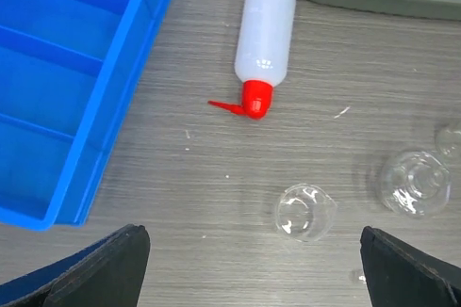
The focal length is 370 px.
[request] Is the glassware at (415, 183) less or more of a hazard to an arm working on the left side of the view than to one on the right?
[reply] less
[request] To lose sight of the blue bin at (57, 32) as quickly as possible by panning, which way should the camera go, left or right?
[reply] right
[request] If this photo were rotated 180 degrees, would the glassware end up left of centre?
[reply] yes
